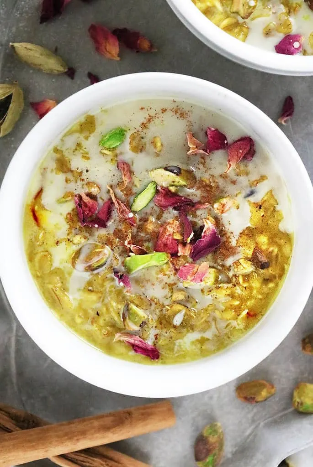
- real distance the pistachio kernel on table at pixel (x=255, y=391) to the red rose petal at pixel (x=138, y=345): 4.8 cm
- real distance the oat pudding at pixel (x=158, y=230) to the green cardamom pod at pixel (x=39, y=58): 6.8 cm
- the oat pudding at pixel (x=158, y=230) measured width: 8.4 cm
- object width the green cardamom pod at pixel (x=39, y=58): 0.7 cm
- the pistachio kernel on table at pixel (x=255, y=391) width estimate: 0.8 cm
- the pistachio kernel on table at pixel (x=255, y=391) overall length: 1.4 cm
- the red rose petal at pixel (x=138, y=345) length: 1.5 cm
